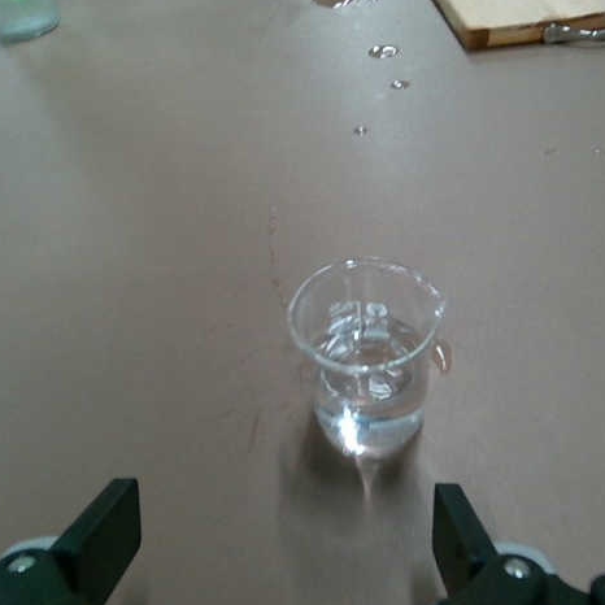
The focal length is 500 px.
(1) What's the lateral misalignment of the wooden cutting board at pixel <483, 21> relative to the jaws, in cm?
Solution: Looks like 14.4 centimeters to the right.
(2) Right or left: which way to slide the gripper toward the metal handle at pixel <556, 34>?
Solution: Looks like right.
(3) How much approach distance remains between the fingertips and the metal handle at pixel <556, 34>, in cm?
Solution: 26.5 centimeters from the fingertips.
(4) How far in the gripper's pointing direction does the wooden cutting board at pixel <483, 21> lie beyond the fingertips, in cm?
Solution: About 27.6 centimeters.
